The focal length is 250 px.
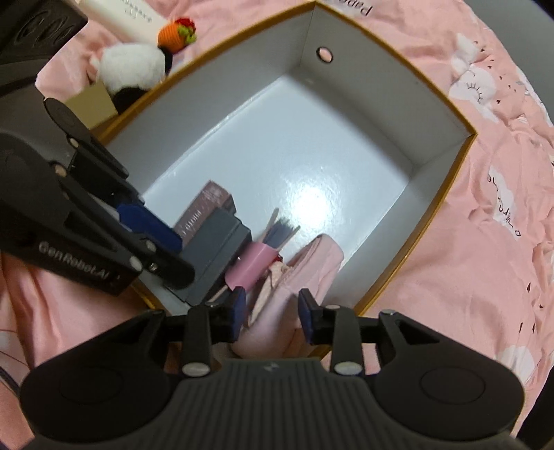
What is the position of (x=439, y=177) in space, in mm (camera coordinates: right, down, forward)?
(154, -53, 202)

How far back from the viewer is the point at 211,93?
0.697 feet

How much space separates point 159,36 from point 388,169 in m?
0.337

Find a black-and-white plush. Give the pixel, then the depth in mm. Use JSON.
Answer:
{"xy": [135, 69], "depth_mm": 206}

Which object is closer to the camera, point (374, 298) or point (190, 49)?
point (374, 298)

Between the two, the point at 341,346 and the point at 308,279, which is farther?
the point at 308,279

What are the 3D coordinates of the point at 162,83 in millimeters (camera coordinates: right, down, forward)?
(-82, -112, 156)

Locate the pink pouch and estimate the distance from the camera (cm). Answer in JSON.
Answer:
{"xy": [277, 311], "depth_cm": 16.5}

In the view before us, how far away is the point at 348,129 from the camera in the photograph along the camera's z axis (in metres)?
0.286

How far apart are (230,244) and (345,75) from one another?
23.6 centimetres

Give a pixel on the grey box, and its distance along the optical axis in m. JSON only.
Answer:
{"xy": [215, 242], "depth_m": 0.185}

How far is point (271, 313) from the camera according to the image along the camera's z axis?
165 millimetres

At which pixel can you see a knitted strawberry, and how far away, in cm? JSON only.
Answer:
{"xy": [176, 33], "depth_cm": 23.2}

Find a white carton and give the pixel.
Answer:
(121, 17)

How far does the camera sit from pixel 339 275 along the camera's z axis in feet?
0.838

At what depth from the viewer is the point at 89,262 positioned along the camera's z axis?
0.276 feet

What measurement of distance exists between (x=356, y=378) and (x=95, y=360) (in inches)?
2.64

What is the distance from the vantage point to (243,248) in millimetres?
189

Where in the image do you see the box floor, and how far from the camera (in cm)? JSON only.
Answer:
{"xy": [294, 145], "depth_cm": 27.7}

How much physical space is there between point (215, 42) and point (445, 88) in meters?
0.336

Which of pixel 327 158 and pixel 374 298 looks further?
pixel 327 158

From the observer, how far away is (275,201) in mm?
265

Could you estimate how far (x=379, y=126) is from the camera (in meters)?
0.283
